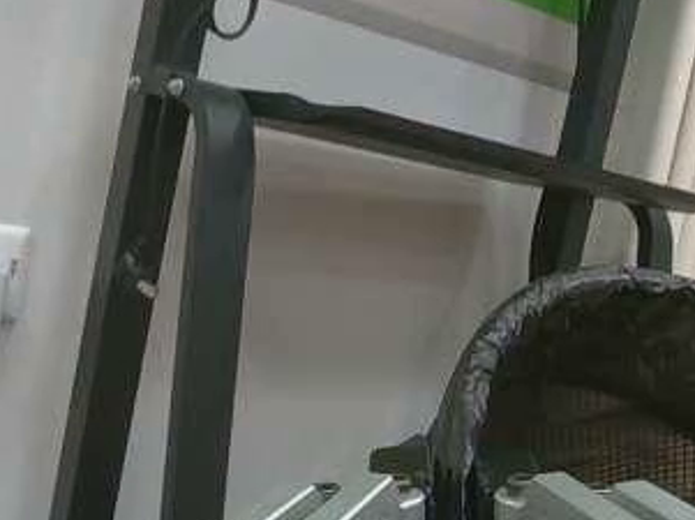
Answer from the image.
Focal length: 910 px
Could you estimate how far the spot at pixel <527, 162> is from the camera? 72.9 centimetres.
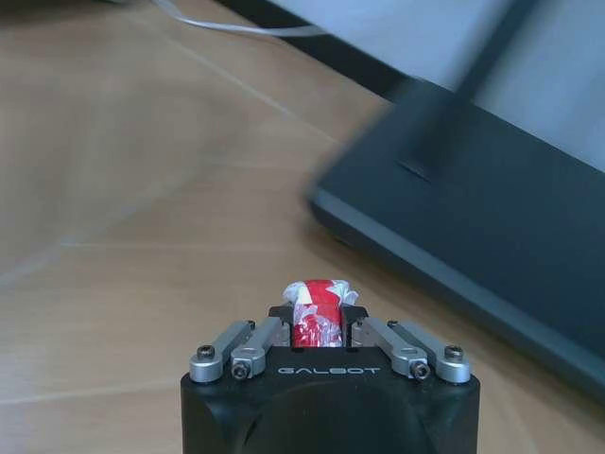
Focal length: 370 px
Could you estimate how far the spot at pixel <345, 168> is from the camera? 40.7 centimetres.
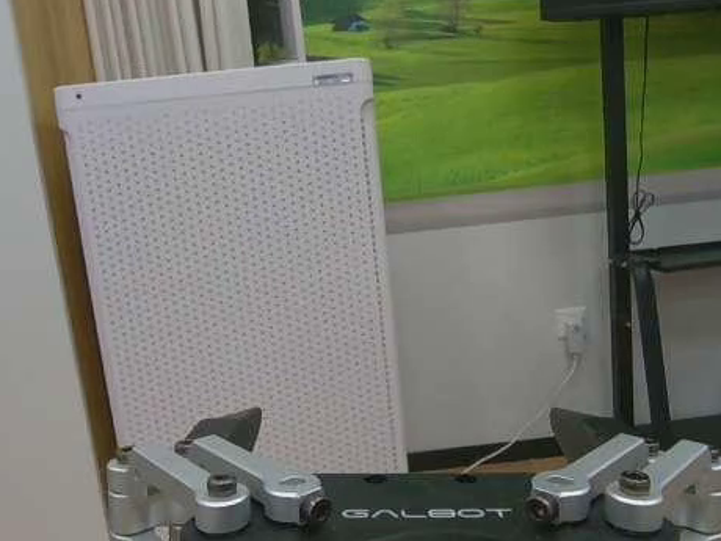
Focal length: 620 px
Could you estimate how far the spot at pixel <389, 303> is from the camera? 115.0 centimetres.
